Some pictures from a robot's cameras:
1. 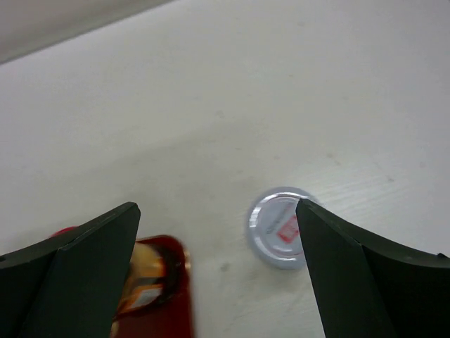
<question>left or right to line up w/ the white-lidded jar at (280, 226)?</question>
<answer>Right</answer>
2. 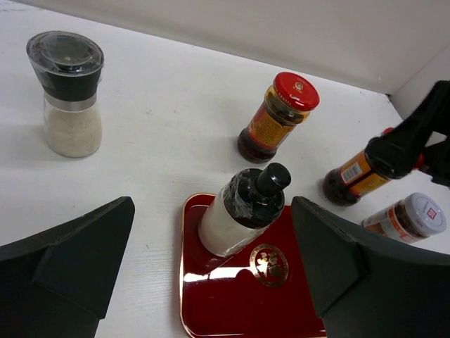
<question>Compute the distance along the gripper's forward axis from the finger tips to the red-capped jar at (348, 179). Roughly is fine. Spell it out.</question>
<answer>Eighteen centimetres</answer>
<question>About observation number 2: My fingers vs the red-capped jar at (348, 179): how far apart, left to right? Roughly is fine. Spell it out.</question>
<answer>Right: twenty-one centimetres</answer>
